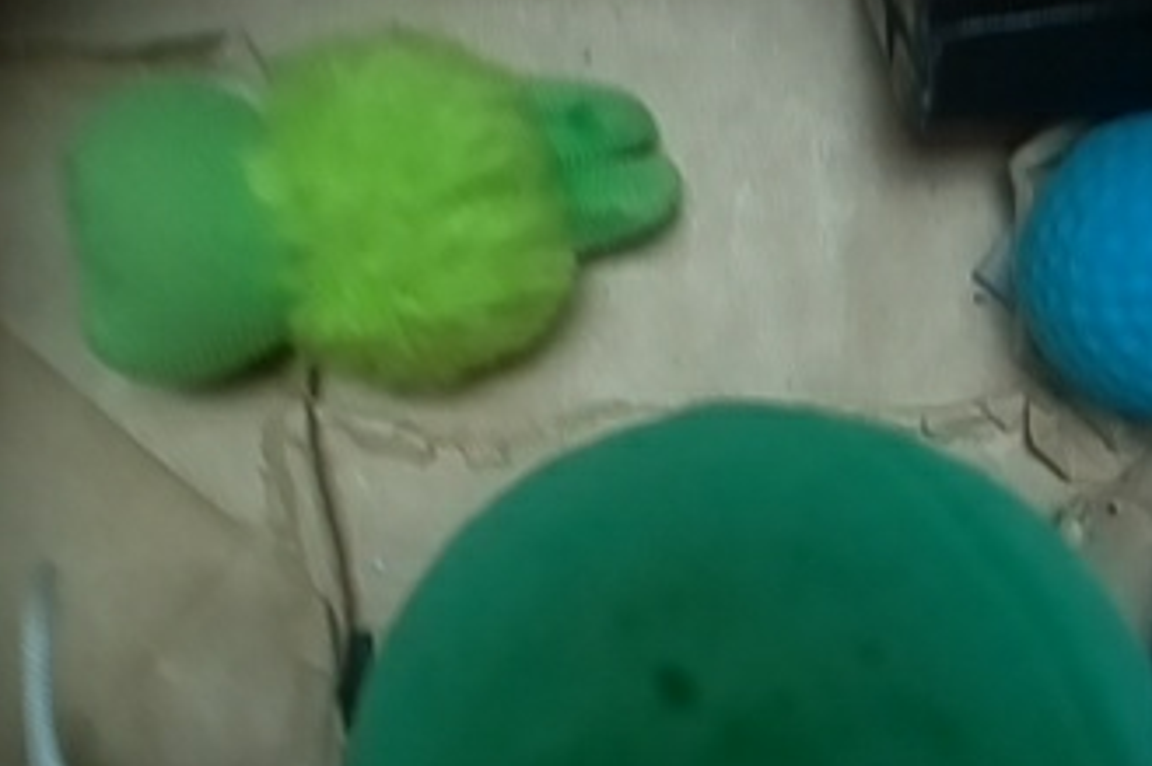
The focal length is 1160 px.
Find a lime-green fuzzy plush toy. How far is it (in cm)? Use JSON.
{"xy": [397, 211], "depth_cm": 13.6}
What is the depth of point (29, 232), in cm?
16.2
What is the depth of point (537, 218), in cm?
14.5
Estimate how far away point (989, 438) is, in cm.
17.8
